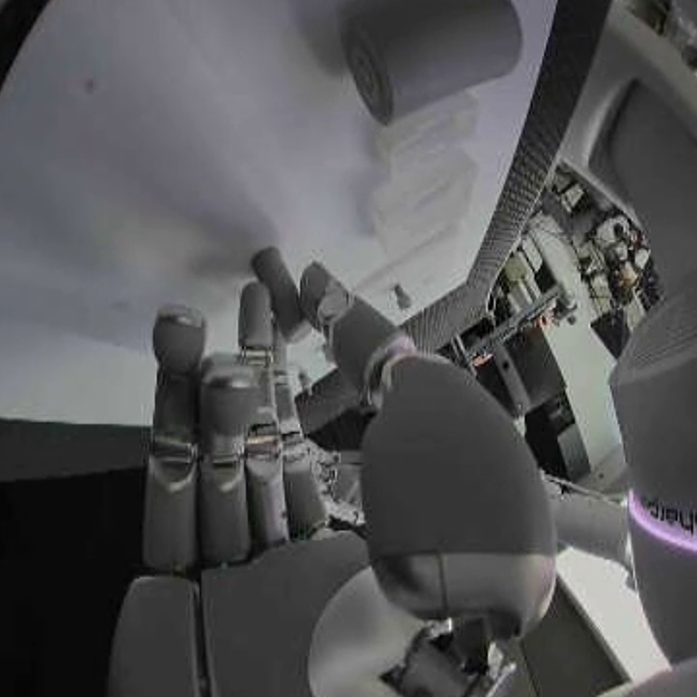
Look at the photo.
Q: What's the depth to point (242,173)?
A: It's about 9.3 cm away.
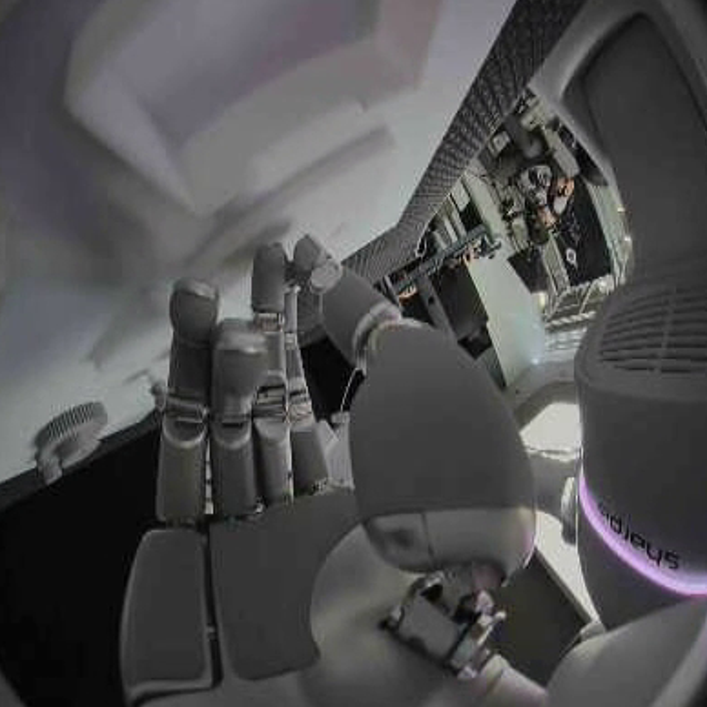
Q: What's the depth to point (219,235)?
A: It's about 8.7 cm away.
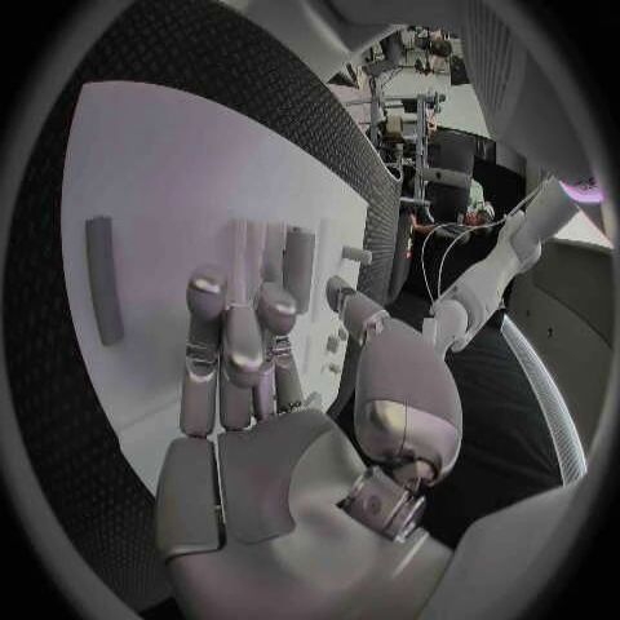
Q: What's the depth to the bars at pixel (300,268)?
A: It's about 14.2 cm away.
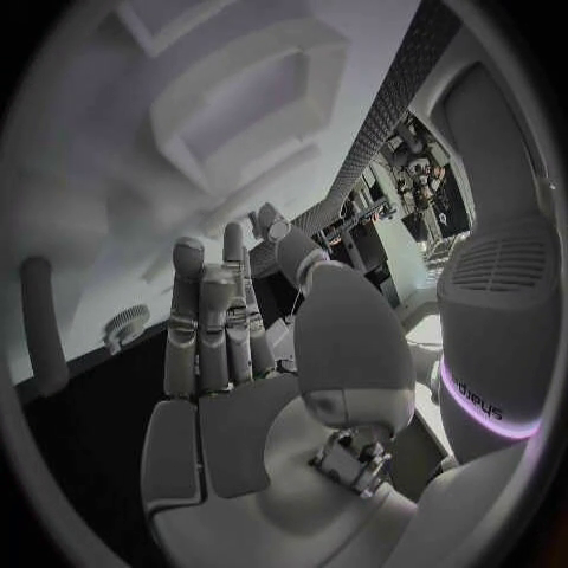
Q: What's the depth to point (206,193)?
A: It's about 8.6 cm away.
